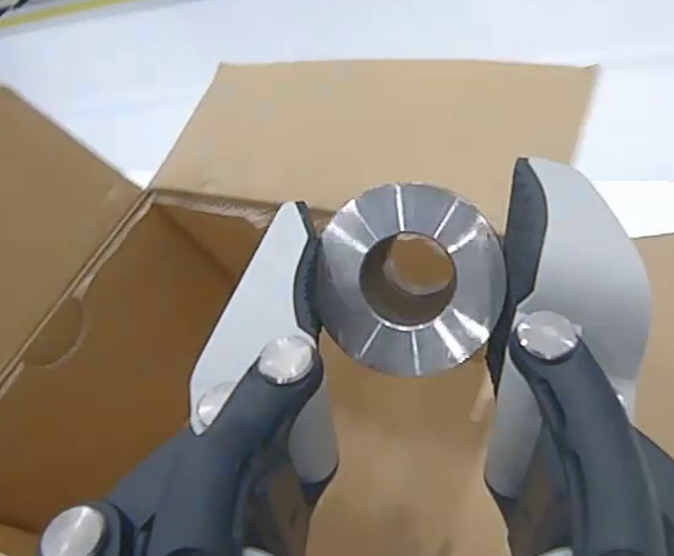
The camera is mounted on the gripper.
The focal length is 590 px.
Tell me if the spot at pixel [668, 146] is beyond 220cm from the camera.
no
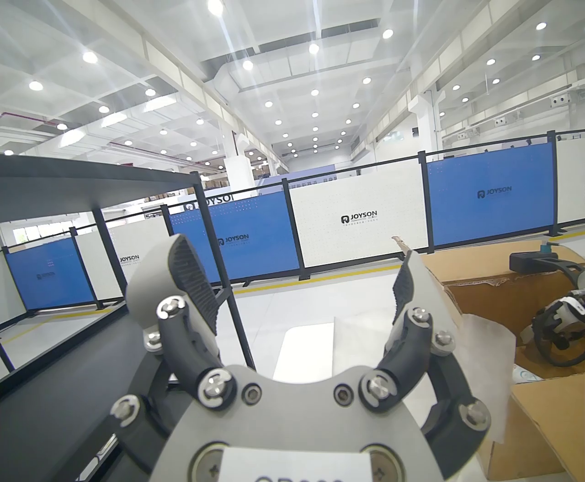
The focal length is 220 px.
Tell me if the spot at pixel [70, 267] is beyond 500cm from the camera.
no
